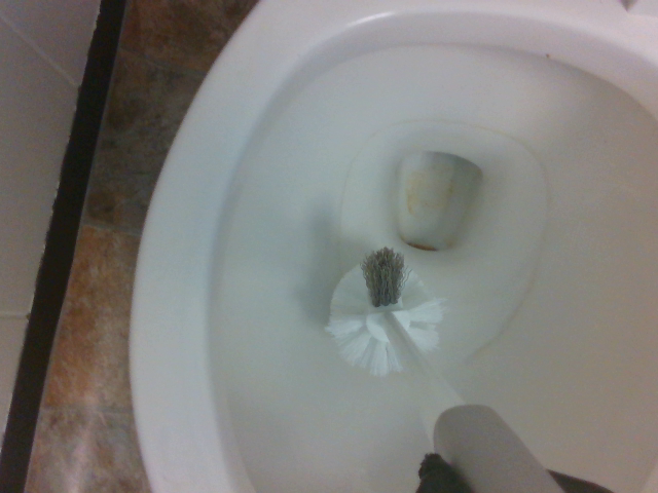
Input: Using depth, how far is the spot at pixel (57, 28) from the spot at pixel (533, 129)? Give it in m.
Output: 0.448m
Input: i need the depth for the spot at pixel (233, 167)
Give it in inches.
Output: 13.7in
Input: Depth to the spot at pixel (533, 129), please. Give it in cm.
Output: 49.2cm
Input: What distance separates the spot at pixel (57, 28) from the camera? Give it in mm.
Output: 599mm
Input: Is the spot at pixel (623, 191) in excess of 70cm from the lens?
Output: no
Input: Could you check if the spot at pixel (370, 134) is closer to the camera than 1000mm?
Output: yes
